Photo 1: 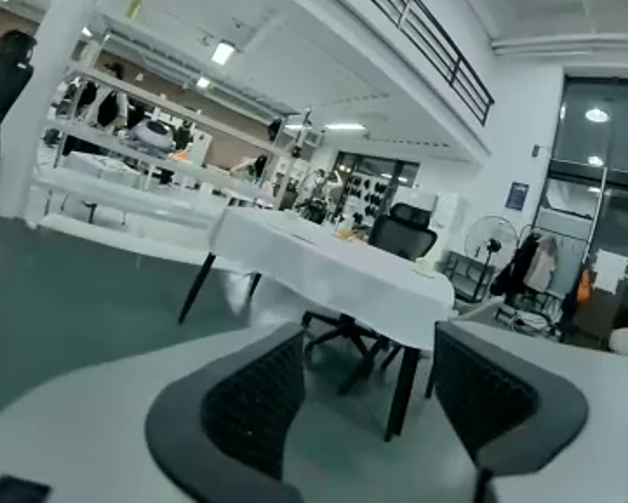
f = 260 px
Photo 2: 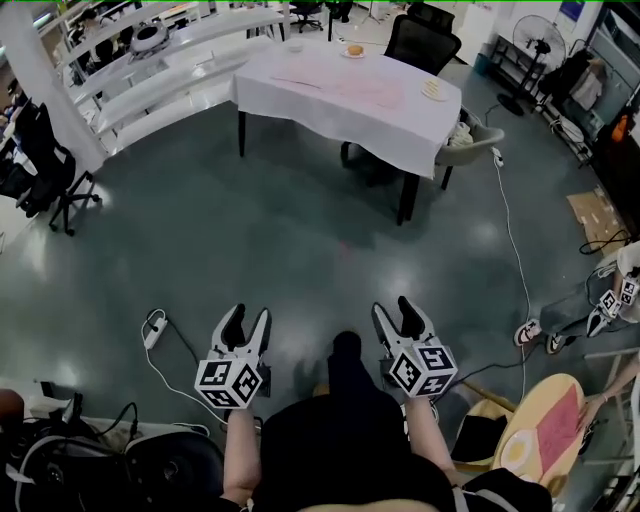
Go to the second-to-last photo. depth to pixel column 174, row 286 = 187 centimetres.
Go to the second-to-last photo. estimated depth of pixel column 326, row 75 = 344 centimetres.
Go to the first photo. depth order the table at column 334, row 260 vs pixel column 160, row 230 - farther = Pixel column 160, row 230.
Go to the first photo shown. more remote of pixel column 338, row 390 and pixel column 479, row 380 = Pixel column 338, row 390.
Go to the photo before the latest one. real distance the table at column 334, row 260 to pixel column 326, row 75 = 359 centimetres.
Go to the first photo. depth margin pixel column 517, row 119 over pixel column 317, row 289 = 223 centimetres.
